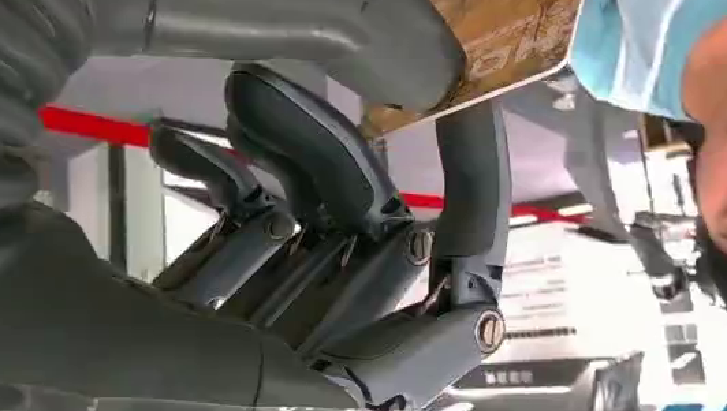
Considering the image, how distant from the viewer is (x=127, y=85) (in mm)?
2974

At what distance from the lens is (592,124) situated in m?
3.30

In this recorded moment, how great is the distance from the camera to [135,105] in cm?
321.7

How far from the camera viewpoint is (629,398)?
15.872 feet

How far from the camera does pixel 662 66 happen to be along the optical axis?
643 mm

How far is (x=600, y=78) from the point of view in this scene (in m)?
0.71

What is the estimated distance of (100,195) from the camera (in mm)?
3872

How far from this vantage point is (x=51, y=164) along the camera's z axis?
4047 mm

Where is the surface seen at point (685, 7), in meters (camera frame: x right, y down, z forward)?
(0.353, -0.219, 0.601)

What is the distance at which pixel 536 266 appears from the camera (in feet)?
22.11
